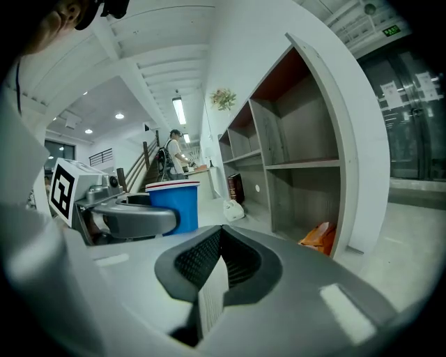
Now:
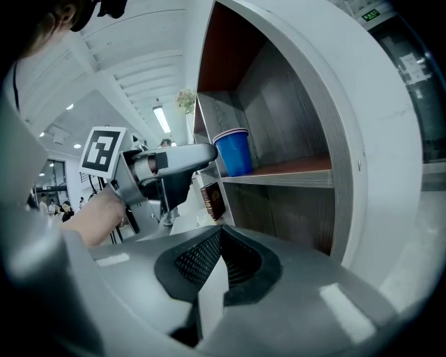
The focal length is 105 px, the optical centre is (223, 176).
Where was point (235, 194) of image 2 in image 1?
[271, 178]
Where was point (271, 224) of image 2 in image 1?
[292, 206]
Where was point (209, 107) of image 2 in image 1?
[258, 111]
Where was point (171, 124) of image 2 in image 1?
[187, 116]
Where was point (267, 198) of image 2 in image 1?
[292, 185]
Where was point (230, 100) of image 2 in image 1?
[272, 108]
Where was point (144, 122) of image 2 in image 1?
[160, 112]
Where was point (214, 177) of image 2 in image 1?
[235, 169]
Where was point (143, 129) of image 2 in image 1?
[159, 118]
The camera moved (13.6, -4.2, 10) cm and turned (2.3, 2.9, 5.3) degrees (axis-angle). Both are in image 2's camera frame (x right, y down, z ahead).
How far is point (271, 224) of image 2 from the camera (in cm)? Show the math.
Match in image 1: (292, 206)
Lens distortion: too large to triangulate
Estimated depth ≈ 32.6 cm
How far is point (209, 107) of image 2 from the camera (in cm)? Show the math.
Match in image 1: (258, 111)
Lens distortion: too large to triangulate
Estimated depth ≈ 27.8 cm
